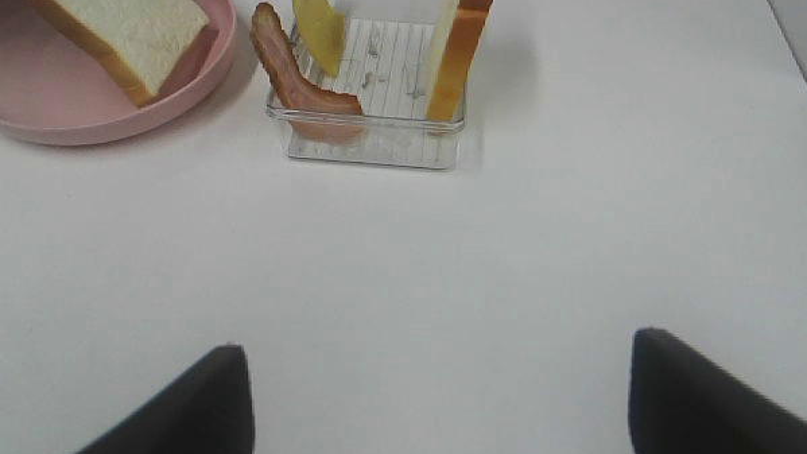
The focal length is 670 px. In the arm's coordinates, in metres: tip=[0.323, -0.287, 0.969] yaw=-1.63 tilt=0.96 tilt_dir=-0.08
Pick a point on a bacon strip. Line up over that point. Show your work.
Bacon strip: at (298, 94)
Spot straight below the gripper: below the image
Gap right in the image: about -0.077 m
Gap up in the image: about 0.282 m
Image right, in the arm's axes = (cos(yaw), sin(yaw)) = (cos(-1.63), sin(-1.63)) = (-0.059, -0.998)
Image up, in the arm's axes = (-sin(yaw), cos(yaw)) = (0.998, -0.059)
Move = gap right * image right + gap up * image up = -0.077 * (-0.059, -0.998) + 0.282 * (0.998, -0.059) = (0.286, 0.060) m
New position = tip + move = (0.323, -0.287) + (0.286, 0.060) = (0.609, -0.227) m
Distance to move = sqrt(0.286^2 + 0.060^2) = 0.292 m
Already lined up (within 0.02 m)? 0.292 >= 0.02, so no
